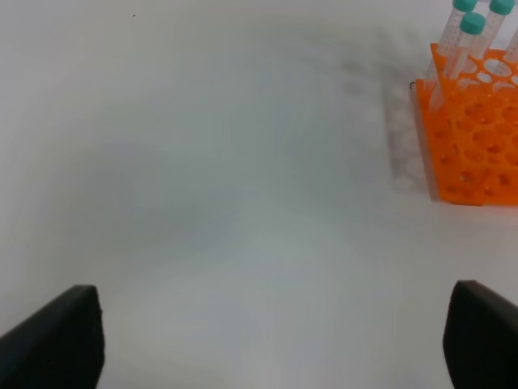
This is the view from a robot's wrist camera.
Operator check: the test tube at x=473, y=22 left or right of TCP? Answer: right
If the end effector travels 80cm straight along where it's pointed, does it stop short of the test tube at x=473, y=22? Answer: No.
